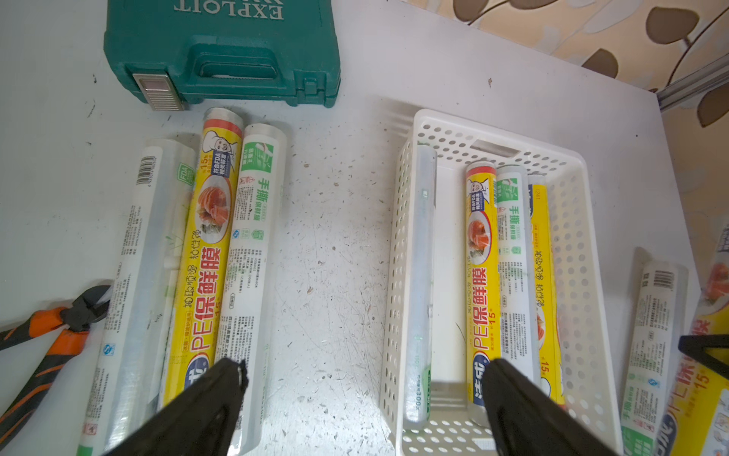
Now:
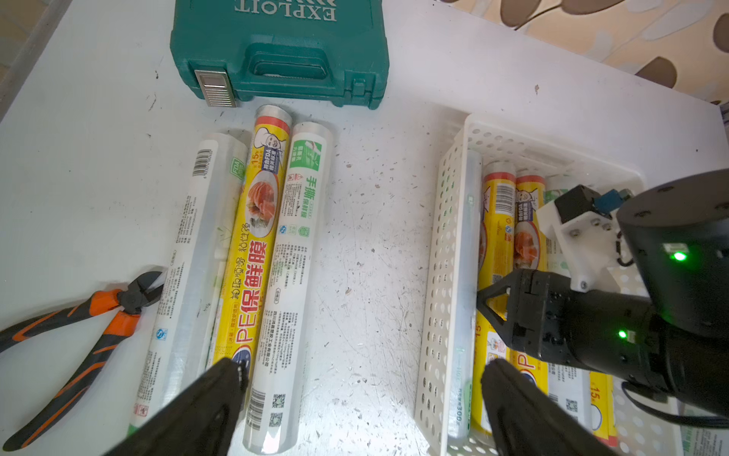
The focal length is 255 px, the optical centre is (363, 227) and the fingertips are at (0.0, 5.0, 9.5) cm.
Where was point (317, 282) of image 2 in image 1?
[278, 283]
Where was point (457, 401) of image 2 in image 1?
[416, 387]
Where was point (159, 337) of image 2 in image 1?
[106, 353]
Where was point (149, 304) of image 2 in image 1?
[97, 319]
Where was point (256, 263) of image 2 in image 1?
[209, 269]
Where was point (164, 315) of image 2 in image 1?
[112, 330]
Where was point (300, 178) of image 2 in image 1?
[251, 181]
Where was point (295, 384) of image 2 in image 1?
[255, 386]
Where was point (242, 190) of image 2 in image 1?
[192, 197]
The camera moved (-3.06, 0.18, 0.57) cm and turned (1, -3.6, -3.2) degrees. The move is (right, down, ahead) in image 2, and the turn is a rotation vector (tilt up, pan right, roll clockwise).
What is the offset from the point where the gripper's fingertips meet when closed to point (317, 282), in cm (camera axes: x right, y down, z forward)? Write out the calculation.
Match in image 1: (278, 283)
Lens distortion: small
Without the rotation = (278, 283) rotated by (-1, 3.6, 3.2) degrees = (292, 282)
Disparity in x = 292 - 317 = -25 px
Pixels from centre = 292 - 363 = -71 px
Depth = (focal length * move right - pixels from centre * move ahead) / disparity = (255 * (-3.06) - (-71) * 0.57) / (-25) = (-780.3 - (-40.47)) / (-25) = -739.83 / (-25) = 29.6 cm
Right of the camera: about -5.3 cm
Down from the camera: about 6.0 cm
From the fingertips = (right, down, depth) - fingertips = (-5.3, 6.0, 29.6) - (0.0, 5.0, 9.5) = (-5.3, 1.0, 20.1) cm
Between the fingers? no
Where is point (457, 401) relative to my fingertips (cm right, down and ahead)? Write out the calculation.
Match in image 1: (416, 387)
Lens distortion: small
Without the rotation = (416, 387) rotated by (-1, 3.6, 3.2) degrees = (424, 399)
Disparity in x = 424 - 457 = -33 px
Pixels from centre = 424 - 363 = 61 px
Depth = (focal length * move right - pixels from centre * move ahead) / disparity = (255 * (-3.06) - 61 * 0.57) / (-33) = (-780.3 - 34.77) / (-33) = -815.07 / (-33) = 24.7 cm
Right of the camera: about 9.1 cm
Down from the camera: about 15.8 cm
From the fingertips = (right, down, depth) - fingertips = (9.1, 15.8, 24.7) - (0.0, 5.0, 9.5) = (9.1, 10.8, 15.2) cm
Between the fingers? no
